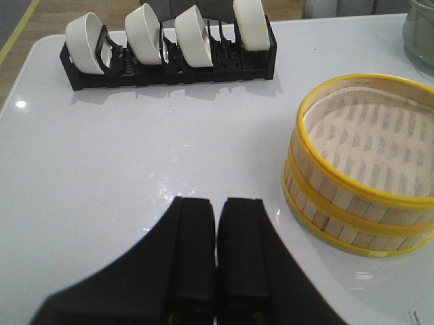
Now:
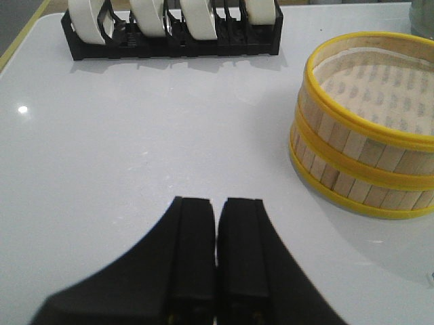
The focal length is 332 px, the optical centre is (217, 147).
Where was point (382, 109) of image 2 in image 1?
[369, 155]
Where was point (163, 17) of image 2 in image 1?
[159, 45]
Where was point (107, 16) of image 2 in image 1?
[104, 43]
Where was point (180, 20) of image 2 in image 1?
[175, 44]
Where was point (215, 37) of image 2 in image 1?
[211, 65]
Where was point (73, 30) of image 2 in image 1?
[71, 62]
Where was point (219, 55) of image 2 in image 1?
[215, 80]
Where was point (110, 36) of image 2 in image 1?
[108, 65]
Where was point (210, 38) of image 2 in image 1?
[206, 65]
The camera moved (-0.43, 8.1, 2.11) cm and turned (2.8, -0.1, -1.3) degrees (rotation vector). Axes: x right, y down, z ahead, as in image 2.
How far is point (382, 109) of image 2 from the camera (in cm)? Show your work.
In image 1: (369, 155)
Lens distortion: small
With the camera's turn undone = (369, 155) rotated by (-2.8, 0.1, 1.3) degrees = (370, 175)
Parallax in y = 175 − 109 = 66 px
Pixels from centre = 175 − 147 = 28 px
Depth = (focal length × move down − pixels from centre × move ahead) ÷ parallax = (332 × 8.1 − 28 × 2.11) ÷ 66 = (2689.2 − 59.08) ÷ 66 = 2630.12 ÷ 66 = 39.9 cm
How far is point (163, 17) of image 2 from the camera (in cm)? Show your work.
In image 1: (159, 45)
Lens distortion: small
With the camera's turn undone = (159, 45) rotated by (-2.8, 0.1, 1.3) degrees = (163, 61)
Parallax in y = 61 − 17 = 44 px
Pixels from centre = 61 − 147 = -86 px
Depth = (focal length × move down − pixels from centre × move ahead) ÷ parallax = (332 × 8.1 − (-86) × 2.11) ÷ 44 = (2689.2 − (-181.46)) ÷ 44 = 2870.66 ÷ 44 = 65.2 cm
